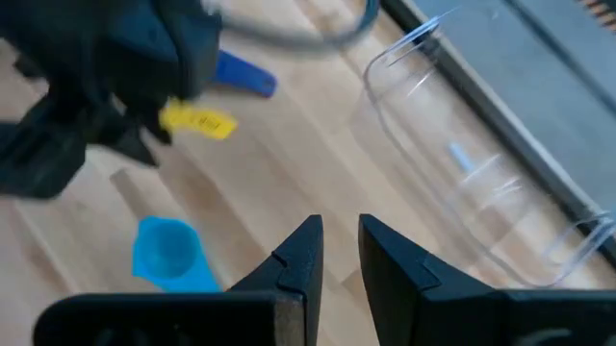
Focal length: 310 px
* **the light blue cup lateral position vs fingertips:** 15.7cm to the left
* **the light blue cup vertical offset from gripper line, tool frame:** 14.3cm down
* **approach-axis distance from the gripper tips to the light blue cup:** 17.2cm
